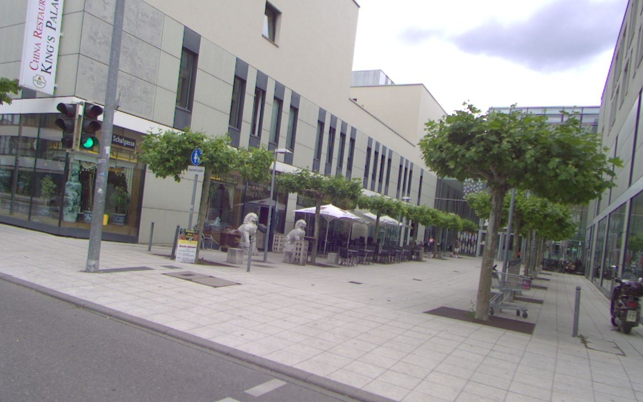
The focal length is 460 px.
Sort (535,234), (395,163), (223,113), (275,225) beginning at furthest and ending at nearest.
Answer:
(395,163) → (535,234) → (275,225) → (223,113)

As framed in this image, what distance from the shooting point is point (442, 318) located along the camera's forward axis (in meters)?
8.72

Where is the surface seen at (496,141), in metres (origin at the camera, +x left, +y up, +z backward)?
(-3.06, 1.00, -8.19)

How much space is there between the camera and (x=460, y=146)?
8.49m

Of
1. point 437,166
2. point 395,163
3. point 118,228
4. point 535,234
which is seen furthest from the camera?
point 395,163

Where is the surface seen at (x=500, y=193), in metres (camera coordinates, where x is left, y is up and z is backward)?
(-3.74, 0.15, -9.75)

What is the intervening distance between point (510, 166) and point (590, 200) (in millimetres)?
2382

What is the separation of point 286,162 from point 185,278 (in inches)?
610

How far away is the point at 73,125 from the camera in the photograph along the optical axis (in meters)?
8.10

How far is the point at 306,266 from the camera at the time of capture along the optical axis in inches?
709

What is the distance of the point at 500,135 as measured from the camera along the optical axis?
8.55 metres

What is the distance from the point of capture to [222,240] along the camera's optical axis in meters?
18.9

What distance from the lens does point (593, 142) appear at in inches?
316

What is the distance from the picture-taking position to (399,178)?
4160 centimetres

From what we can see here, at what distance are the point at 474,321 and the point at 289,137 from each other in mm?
17390

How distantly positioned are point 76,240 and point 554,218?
14854 mm

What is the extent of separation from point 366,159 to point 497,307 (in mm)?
23873

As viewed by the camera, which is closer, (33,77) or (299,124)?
(33,77)

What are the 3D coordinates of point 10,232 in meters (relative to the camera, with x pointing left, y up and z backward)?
(8.89, -0.88, -12.65)

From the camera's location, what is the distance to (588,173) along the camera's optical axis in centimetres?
824

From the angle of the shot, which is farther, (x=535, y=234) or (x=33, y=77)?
(x=535, y=234)

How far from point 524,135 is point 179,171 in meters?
8.39

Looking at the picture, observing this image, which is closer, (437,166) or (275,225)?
(437,166)
